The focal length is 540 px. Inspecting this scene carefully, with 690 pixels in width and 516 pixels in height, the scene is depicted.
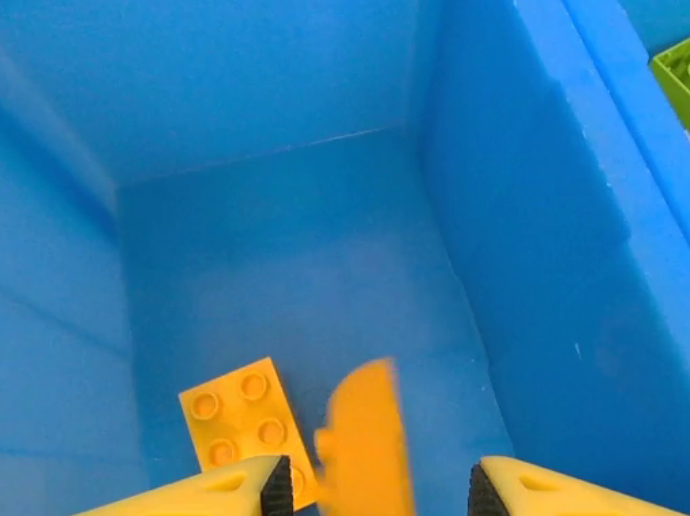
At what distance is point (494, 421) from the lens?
0.600 ft

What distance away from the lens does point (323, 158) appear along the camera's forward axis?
0.745ft

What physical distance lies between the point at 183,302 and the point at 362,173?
0.088 m

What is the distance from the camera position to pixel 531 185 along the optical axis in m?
0.130

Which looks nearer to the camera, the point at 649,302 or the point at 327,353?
the point at 649,302

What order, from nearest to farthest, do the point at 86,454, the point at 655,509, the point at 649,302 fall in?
the point at 655,509, the point at 649,302, the point at 86,454

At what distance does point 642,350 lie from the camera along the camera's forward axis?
0.097 meters

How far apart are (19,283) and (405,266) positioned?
0.126 metres

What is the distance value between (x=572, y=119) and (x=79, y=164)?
169mm

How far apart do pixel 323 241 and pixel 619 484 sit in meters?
0.134

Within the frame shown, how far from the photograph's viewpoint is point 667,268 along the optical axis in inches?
3.51

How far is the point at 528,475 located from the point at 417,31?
0.489 ft

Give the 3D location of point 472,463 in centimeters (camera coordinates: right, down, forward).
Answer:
(4.4, 7.0, 17.8)

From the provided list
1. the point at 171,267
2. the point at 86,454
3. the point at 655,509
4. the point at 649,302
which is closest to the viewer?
the point at 655,509

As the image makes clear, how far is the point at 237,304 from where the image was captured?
0.205 meters

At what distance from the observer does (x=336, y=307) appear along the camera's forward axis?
20.3 centimetres

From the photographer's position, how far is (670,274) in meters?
0.089

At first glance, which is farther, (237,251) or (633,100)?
(237,251)

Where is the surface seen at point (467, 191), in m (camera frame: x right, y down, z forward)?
(0.040, -0.022, 0.176)

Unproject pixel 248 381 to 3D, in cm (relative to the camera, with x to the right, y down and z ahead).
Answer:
(-3.1, 4.0, 17.2)

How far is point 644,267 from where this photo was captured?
91mm

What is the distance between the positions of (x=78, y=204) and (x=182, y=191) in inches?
1.64

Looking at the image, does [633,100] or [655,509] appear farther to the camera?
[633,100]
